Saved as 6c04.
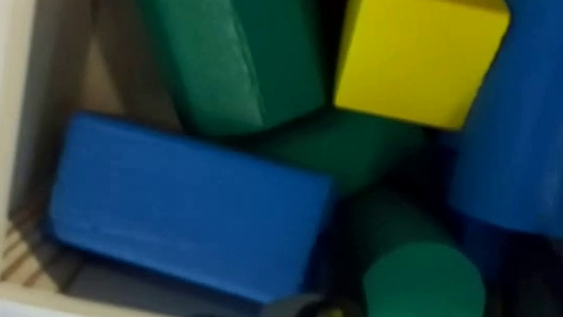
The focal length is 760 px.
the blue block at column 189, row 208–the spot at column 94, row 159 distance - 22 mm
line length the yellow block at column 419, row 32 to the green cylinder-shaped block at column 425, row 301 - 56 mm
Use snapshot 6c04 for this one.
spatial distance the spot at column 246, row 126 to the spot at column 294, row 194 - 19 mm
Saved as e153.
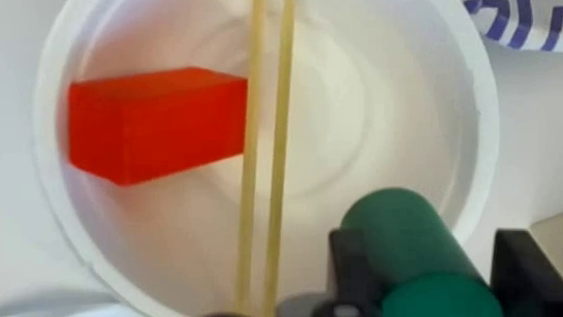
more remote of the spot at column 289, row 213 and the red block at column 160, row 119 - the spot at column 289, row 213
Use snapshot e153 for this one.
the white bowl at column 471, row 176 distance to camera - 256 mm
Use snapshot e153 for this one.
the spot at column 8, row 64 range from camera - 303 mm
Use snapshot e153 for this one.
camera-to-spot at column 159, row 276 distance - 273 mm
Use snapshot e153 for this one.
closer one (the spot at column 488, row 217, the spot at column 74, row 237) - the spot at column 74, row 237
